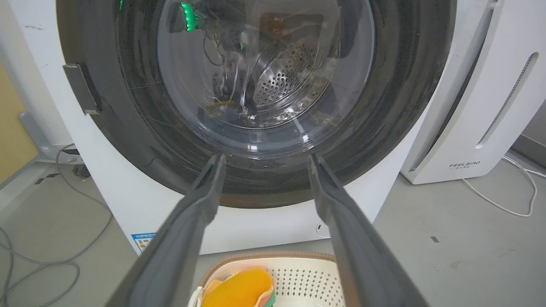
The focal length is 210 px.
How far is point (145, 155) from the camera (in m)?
0.311
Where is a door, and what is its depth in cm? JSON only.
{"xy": [383, 107], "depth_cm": 32.8}
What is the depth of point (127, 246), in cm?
57.1
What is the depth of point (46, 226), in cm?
61.5
